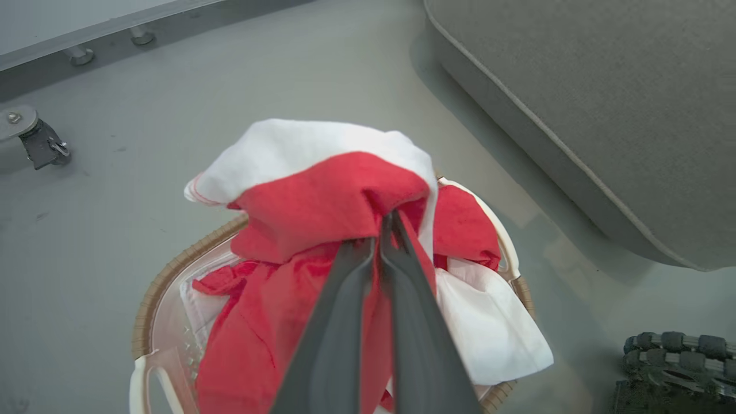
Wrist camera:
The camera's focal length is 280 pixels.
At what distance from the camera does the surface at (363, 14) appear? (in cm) 59.6
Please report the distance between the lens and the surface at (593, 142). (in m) 0.340
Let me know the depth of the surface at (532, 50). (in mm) 343
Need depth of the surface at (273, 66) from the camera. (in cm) 50.4
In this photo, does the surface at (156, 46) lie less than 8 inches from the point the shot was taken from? no
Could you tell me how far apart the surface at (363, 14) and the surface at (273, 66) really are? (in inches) 9.5
